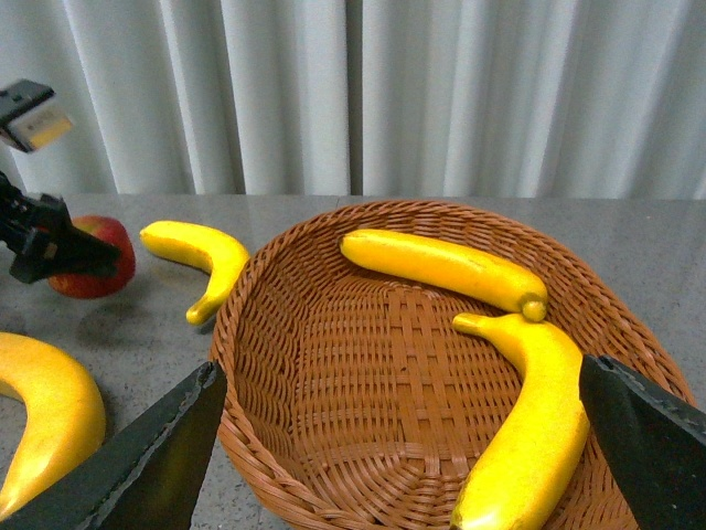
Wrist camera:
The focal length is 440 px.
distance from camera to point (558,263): 35 cm
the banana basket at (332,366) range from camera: 32 cm
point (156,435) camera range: 7 cm
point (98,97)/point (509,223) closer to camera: Point (509,223)
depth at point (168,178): 68 cm
